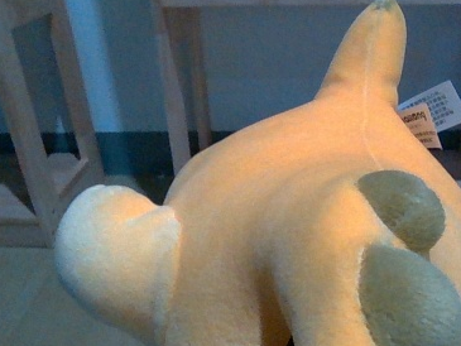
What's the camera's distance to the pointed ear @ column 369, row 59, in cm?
20.8

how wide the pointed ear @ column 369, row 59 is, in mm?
27

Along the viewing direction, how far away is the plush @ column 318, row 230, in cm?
7.9

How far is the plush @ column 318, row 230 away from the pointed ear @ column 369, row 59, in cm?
14.8

